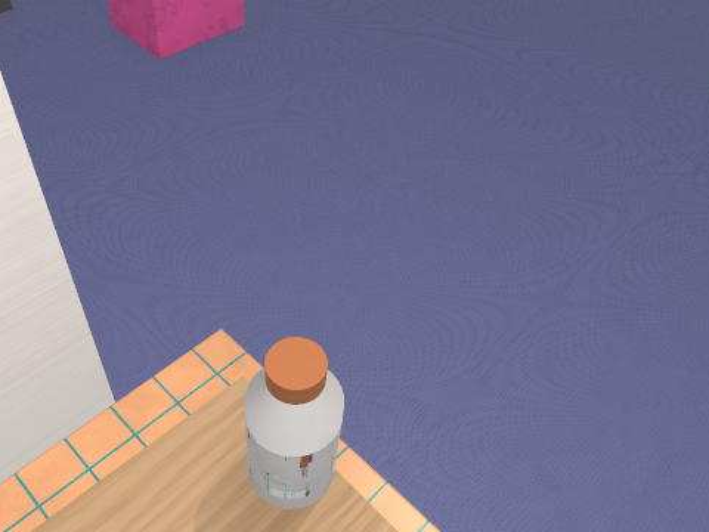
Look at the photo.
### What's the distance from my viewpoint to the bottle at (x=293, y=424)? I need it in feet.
roughly 1.0 ft

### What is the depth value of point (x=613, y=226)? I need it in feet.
roughly 6.1 ft

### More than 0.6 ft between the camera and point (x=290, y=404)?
yes

